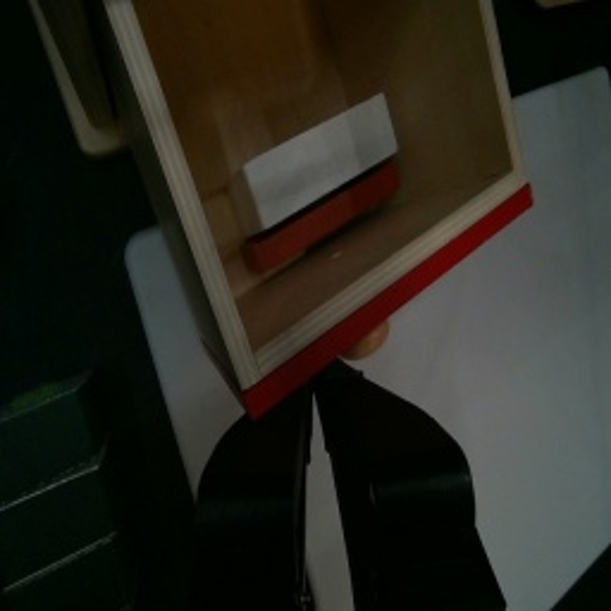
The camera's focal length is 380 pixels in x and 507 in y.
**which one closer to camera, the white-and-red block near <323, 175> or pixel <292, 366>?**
Pixel <292, 366>.

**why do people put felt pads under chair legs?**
To keep the chairs from scratching the floor and to cut down on noise.

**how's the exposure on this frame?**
dark, underexposed

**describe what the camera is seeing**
A black gripper is at the round knob of an open wooden drawer with a red front edge, with a white and red block inside and a pale board below.

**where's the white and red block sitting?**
inside the open wooden drawer

